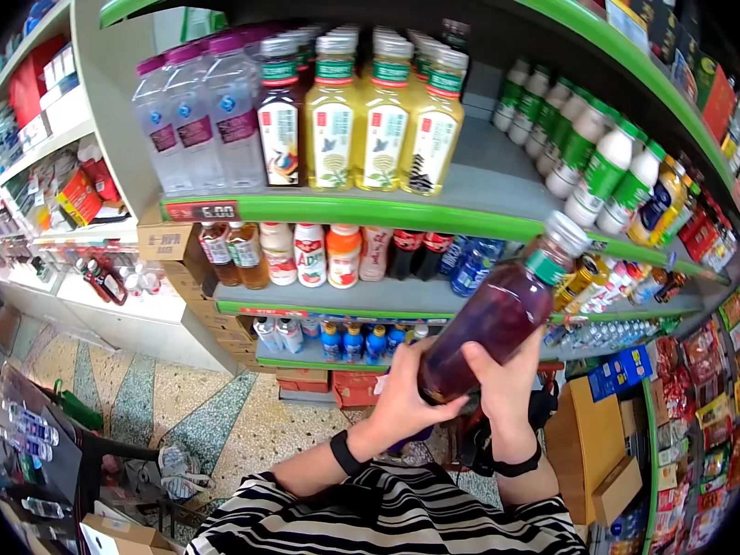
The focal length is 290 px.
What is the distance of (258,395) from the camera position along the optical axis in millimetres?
1264

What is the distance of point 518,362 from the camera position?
0.247m

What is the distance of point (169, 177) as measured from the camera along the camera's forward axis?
315 mm

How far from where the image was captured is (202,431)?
1073 mm

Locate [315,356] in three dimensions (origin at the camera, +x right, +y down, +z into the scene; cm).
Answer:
(-17.5, 25.3, 87.4)

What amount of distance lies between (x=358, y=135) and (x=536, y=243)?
0.228 m

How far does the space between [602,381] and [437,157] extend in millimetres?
1438

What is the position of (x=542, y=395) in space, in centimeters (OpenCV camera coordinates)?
(60.7, 41.2, 80.2)

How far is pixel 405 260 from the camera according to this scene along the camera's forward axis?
2.024ft

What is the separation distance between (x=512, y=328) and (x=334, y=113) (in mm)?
287

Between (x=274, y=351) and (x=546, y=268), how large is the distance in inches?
32.74

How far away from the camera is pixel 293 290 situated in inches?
24.61

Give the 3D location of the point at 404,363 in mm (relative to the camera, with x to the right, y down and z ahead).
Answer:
(41, 102, 326)

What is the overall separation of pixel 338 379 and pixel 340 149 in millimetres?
984

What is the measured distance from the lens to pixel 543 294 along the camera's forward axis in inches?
8.62

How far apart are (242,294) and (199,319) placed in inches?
18.23

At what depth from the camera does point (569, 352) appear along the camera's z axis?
37.47 inches

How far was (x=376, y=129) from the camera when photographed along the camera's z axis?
30.0 cm
